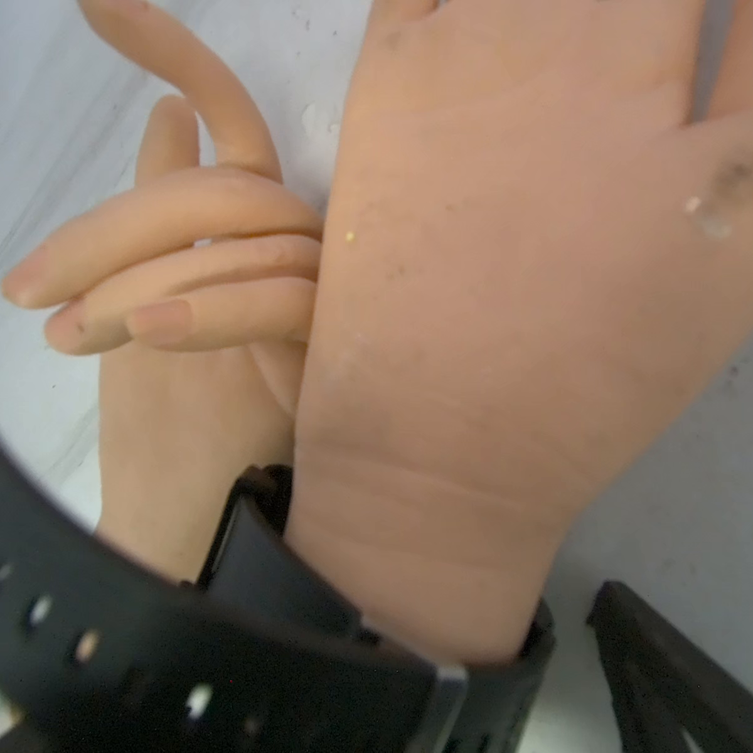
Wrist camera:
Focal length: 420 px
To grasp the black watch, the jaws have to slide left.
